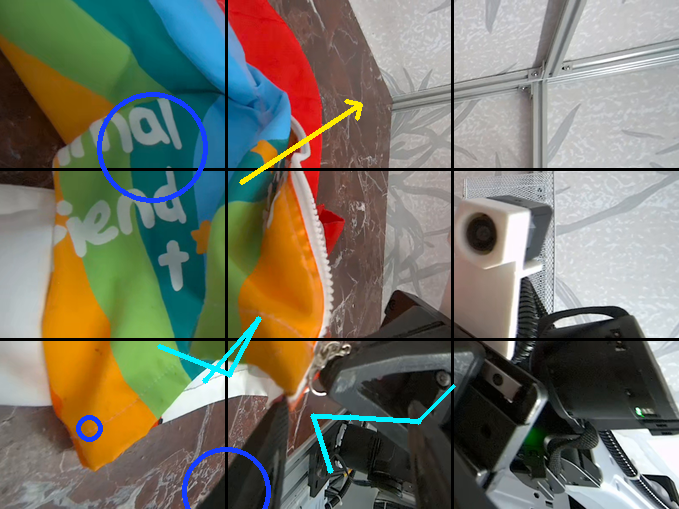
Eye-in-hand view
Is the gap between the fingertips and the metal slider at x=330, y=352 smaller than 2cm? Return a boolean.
false

